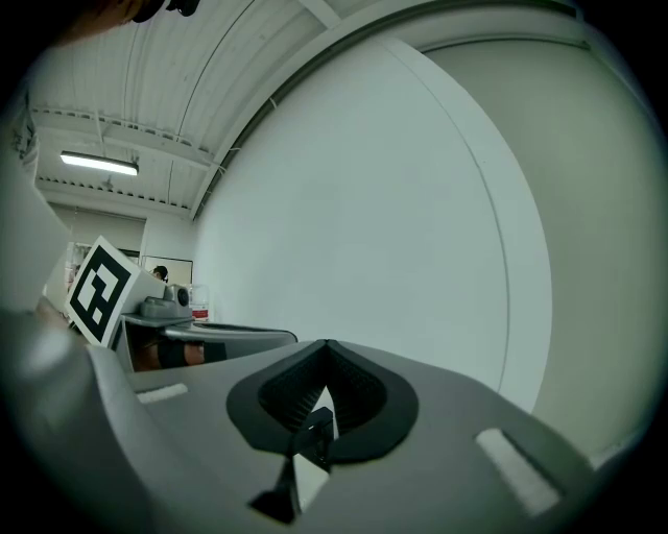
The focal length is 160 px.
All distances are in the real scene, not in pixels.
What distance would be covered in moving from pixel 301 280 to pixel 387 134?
50.4 centimetres

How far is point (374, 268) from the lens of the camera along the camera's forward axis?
1.152 ft

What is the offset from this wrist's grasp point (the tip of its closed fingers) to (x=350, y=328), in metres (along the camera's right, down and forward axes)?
(0.046, 0.103, 0.266)

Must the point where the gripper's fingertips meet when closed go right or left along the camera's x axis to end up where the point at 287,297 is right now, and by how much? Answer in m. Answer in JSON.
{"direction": "left", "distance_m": 0.154}

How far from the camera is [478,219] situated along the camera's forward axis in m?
0.23

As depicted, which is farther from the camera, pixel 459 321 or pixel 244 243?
pixel 244 243

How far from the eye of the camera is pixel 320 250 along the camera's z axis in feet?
1.49

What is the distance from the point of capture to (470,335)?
0.22 metres

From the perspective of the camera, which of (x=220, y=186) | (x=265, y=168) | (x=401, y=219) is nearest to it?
(x=401, y=219)

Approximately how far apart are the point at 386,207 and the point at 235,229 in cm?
98.7

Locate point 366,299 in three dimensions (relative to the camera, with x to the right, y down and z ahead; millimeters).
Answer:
(75, 80, 354)

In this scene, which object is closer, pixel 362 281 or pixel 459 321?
pixel 459 321

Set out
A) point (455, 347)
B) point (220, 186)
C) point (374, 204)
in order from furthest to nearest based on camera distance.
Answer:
point (220, 186), point (374, 204), point (455, 347)

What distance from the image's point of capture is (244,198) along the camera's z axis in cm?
91.0

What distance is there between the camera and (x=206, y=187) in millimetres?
1803

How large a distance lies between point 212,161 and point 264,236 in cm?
184.9

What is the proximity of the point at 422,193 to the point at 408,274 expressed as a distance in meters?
0.18

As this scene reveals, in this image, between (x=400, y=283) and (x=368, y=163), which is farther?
(x=368, y=163)

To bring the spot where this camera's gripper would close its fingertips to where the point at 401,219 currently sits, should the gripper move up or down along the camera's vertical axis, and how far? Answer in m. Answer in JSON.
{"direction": "up", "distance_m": 0.152}

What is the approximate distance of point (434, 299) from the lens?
0.27 m

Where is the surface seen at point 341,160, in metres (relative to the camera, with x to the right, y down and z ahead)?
(0.024, -0.329, 0.440)

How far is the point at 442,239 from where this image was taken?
0.882ft

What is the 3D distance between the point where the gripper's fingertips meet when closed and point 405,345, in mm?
266

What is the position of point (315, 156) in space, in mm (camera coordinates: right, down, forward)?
(-69, -403, 518)

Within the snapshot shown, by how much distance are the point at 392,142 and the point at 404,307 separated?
41.3 cm

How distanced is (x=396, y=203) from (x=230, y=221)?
118.4 cm

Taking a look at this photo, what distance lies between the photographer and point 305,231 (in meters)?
0.50
